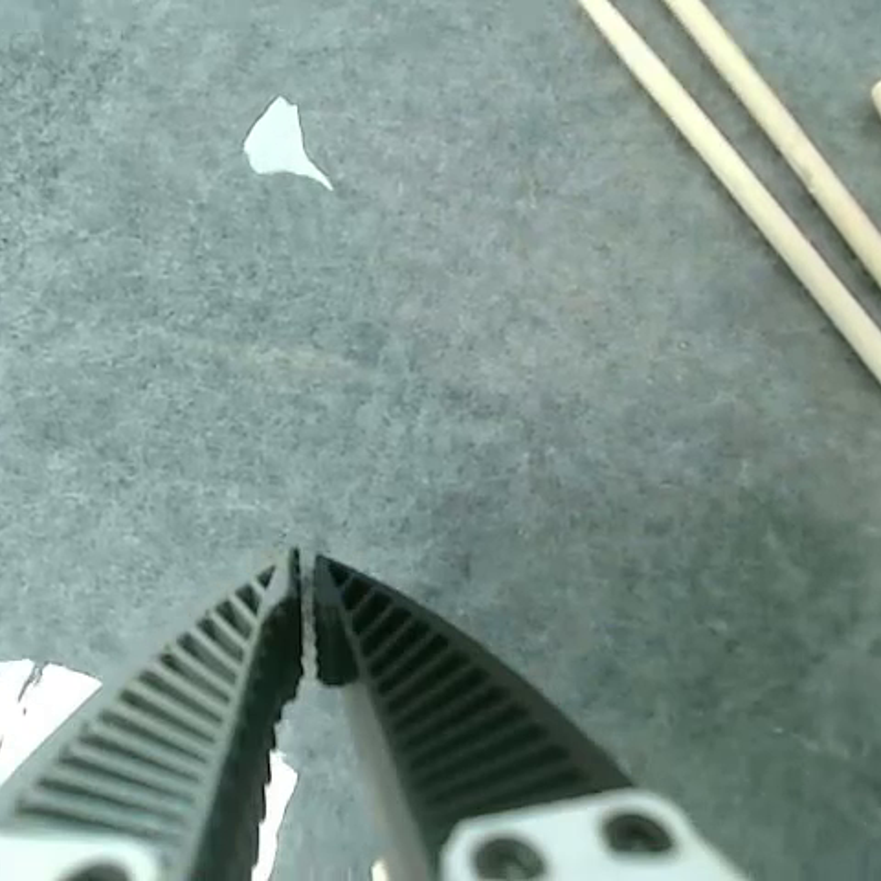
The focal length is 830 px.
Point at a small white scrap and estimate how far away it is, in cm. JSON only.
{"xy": [276, 147], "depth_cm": 19.9}
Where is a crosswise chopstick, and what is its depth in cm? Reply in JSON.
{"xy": [874, 349], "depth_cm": 18.0}
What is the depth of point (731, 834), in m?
0.166
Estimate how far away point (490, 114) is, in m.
0.197
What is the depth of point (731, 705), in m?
0.170
